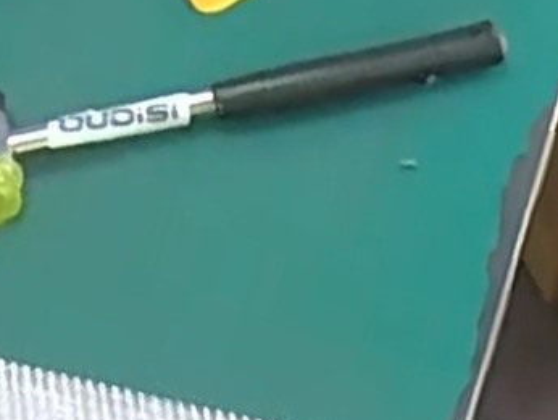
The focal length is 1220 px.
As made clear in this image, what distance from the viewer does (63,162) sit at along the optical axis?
540 millimetres

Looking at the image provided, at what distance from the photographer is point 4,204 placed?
0.51 metres

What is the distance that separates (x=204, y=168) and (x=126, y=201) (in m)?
0.04

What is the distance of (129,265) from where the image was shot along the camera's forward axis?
0.57 metres

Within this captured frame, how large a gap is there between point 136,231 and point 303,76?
0.346 feet

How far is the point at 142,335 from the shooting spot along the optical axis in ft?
1.93

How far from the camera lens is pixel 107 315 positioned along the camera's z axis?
579 mm

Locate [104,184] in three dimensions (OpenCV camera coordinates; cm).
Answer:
(-7.7, -1.1, 54.8)

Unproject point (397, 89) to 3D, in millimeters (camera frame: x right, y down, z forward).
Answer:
(53, -54, 547)

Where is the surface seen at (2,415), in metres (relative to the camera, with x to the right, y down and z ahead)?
(-0.099, 0.074, 0.455)

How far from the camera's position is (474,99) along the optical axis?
557mm

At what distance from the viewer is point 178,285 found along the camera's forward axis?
580 mm

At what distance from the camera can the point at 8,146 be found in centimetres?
52.7

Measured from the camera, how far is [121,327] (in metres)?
0.58

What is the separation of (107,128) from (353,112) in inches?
4.25
